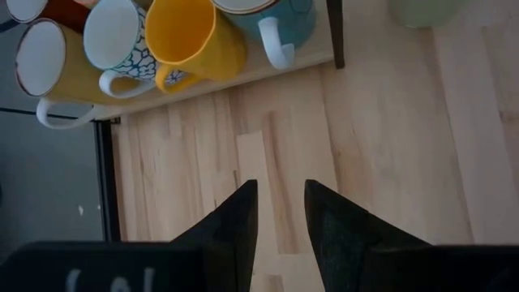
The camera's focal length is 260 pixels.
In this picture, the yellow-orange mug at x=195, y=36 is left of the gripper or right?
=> left
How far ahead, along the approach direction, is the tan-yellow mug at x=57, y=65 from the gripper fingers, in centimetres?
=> around 22.1 centimetres
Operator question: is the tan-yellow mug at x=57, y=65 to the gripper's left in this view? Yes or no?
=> yes
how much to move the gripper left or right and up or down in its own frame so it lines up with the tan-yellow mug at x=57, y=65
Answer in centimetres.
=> 24.9 centimetres to the left and 4.4 centimetres up
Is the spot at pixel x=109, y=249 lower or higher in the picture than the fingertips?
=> lower
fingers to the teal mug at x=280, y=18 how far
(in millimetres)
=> around 180 millimetres
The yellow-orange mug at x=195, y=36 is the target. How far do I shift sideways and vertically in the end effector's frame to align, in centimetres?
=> 9.2 centimetres to the left and 7.5 centimetres up
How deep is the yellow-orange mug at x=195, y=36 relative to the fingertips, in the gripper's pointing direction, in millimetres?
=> around 251 millimetres
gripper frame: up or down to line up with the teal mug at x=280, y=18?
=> up
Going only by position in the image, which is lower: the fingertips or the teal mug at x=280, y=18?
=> the fingertips
